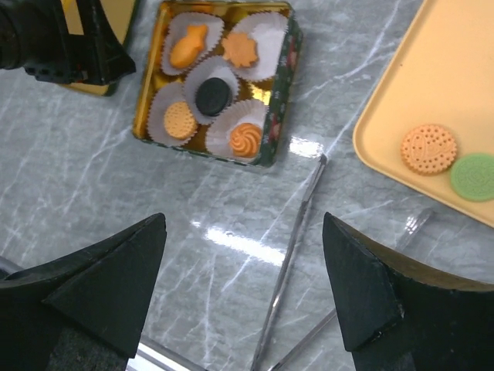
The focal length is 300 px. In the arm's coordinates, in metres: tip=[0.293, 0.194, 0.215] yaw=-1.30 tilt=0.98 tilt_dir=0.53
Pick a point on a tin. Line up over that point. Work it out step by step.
Tin: at (281, 85)
Spot straight below the gripper: (317, 210)
Gap right in the image ≈ -0.029 m
Gap up in the image ≈ 0.132 m
Image right, in the arm's axes = (cos(yaw), sin(yaw)) = (cos(-1.30), sin(-1.30)) = (0.267, -0.964)
Image up, in the arm's axes = (-sin(yaw), cos(yaw)) = (0.964, 0.267)
Move = gap right × image right + gap up × image up = -0.029 × (0.267, -0.964) + 0.132 × (0.964, 0.267) = (0.120, 0.063) m
Goal = tip + move = (0.293, 0.194) + (0.120, 0.063) = (0.413, 0.257) m
Distance to move = √(0.120² + 0.063²) = 0.136 m
Lined up before moving (within 0.02 m)? 0.136 ≥ 0.02, so no
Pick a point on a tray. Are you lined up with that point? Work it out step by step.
Tray: at (448, 69)
Spot straight below the gripper: (317, 210)
Gap right in the image ≈ 0.131 m
Gap up in the image ≈ 0.138 m
Image right, in the arm's axes = (cos(yaw), sin(yaw)) = (cos(-1.30), sin(-1.30)) = (0.267, -0.964)
Image up, in the arm's axes = (-sin(yaw), cos(yaw)) = (0.964, 0.267)
Move = gap right × image right + gap up × image up = 0.131 × (0.267, -0.964) + 0.138 × (0.964, 0.267) = (0.168, -0.089) m
Goal = tip + move = (0.293, 0.194) + (0.168, -0.089) = (0.461, 0.105) m
Distance to move = √(0.168² + (-0.089)²) = 0.190 m
Lined up (within 0.02 m)? 0.190 ≥ 0.02, so no
